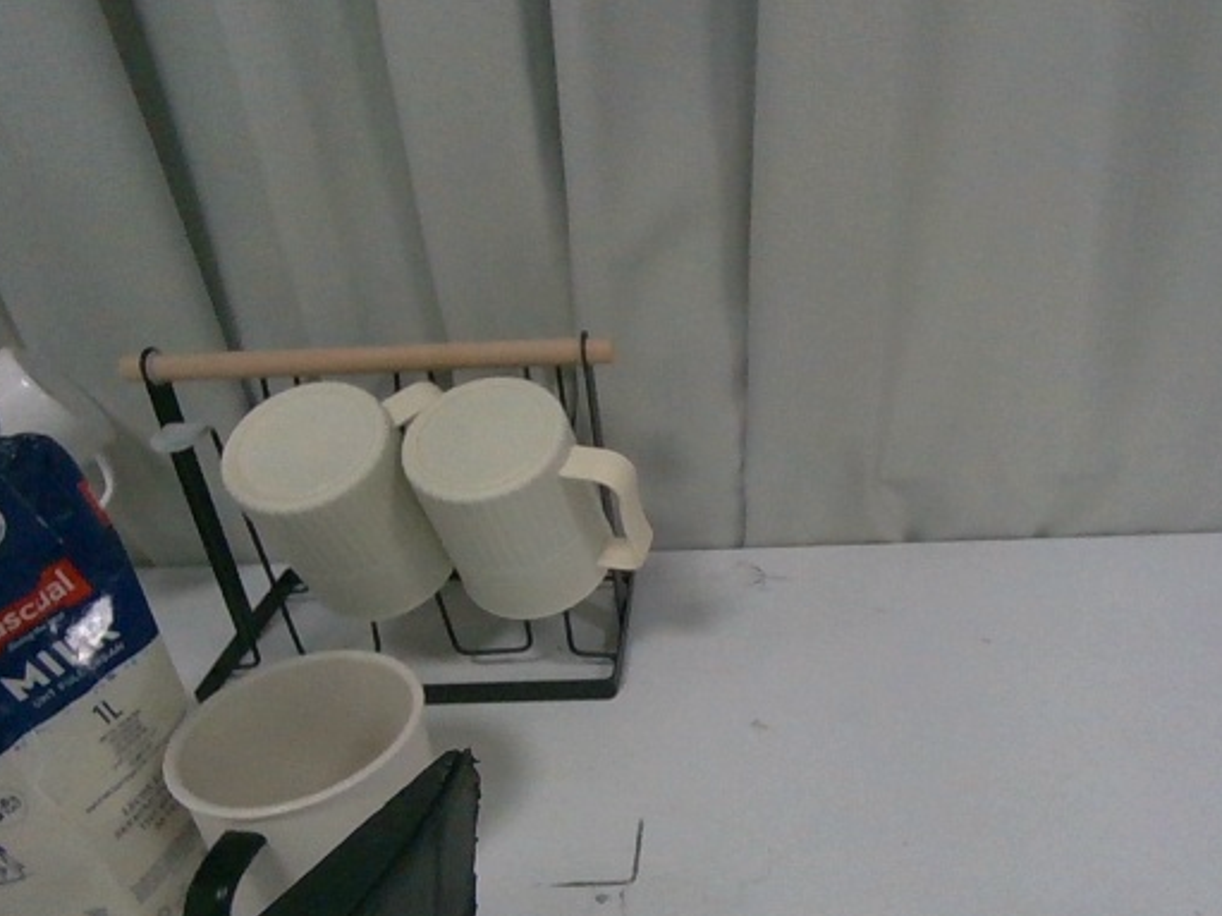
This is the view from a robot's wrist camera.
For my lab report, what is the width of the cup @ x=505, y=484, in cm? about 8.1 centimeters
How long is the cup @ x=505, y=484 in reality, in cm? about 11.8 centimeters
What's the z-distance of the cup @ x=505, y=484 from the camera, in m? about 0.409 meters
